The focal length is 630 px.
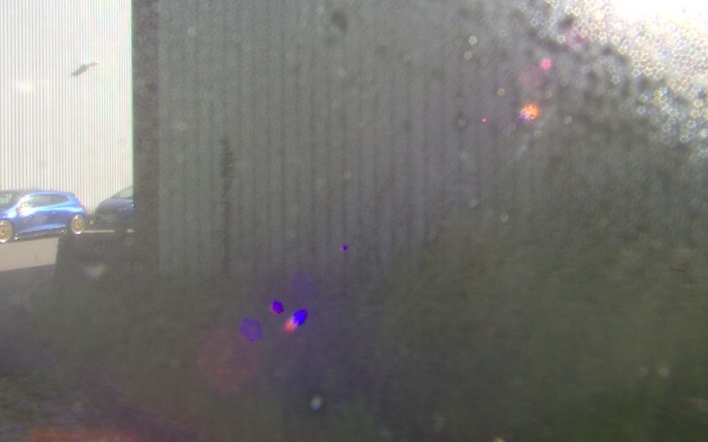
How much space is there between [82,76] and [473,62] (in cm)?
2352

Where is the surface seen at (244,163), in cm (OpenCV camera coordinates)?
(-124, -64, 729)

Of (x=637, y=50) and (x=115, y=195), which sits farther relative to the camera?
(x=115, y=195)

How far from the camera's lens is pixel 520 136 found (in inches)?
244

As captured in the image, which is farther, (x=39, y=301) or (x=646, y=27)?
(x=39, y=301)

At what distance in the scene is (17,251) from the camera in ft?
49.9

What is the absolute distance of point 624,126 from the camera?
584 centimetres

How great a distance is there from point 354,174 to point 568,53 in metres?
2.54

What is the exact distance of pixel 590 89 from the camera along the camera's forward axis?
594 centimetres

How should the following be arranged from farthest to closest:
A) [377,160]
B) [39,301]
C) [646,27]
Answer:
[39,301]
[377,160]
[646,27]

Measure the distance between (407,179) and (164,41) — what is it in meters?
3.37

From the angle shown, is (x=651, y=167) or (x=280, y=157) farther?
(x=280, y=157)

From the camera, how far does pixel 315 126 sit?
22.9ft

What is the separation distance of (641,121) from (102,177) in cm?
2531

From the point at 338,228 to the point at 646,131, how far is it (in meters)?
3.31

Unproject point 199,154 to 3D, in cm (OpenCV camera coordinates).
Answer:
(-180, -76, 751)

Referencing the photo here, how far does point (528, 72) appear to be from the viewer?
6.10 meters

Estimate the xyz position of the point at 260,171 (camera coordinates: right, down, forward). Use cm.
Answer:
(-105, -55, 724)

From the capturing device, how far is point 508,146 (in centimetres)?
624

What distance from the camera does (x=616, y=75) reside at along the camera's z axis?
5831mm

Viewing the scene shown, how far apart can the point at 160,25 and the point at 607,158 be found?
5303mm

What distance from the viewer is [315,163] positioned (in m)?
7.01

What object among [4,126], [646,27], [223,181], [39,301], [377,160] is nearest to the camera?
[646,27]
